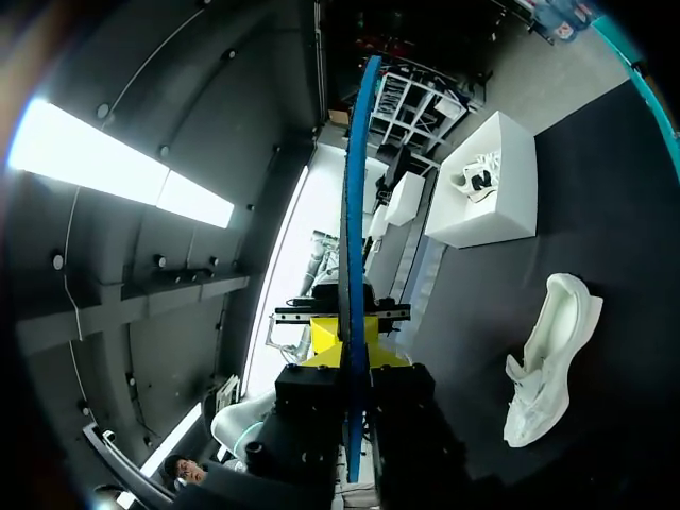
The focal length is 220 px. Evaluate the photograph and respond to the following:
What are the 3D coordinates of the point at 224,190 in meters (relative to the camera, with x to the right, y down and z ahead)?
(-2.246, -1.212, 3.207)

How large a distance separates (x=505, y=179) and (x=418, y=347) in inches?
26.57

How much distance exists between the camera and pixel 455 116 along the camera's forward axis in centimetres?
267.3

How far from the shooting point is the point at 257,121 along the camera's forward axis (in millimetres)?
3188

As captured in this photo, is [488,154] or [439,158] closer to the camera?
[488,154]

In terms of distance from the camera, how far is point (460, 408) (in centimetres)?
42.6

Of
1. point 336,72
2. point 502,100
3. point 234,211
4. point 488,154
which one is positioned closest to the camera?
point 488,154

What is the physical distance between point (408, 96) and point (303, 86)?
1.94 meters

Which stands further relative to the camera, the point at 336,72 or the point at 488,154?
the point at 336,72

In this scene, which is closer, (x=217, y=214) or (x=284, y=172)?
(x=217, y=214)

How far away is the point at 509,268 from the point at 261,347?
5.19 m

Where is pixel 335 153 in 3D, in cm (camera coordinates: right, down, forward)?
(-47.3, -244.7, 462.9)

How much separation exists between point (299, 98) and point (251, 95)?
3.811 ft

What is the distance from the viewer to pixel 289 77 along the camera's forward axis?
9.273 feet

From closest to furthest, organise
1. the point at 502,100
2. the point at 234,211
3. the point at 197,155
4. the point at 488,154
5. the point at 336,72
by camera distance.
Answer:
the point at 488,154 < the point at 502,100 < the point at 197,155 < the point at 336,72 < the point at 234,211

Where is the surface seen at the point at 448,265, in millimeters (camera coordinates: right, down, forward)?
(347, 13, 786)

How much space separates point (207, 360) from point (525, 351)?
5.56 meters

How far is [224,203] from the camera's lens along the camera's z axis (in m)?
1.99

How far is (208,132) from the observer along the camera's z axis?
2.17 metres

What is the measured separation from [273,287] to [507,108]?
200.21 inches

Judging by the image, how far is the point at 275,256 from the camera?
15.010ft

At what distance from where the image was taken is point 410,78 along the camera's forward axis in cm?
229.3

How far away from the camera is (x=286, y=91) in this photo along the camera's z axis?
10.514 ft
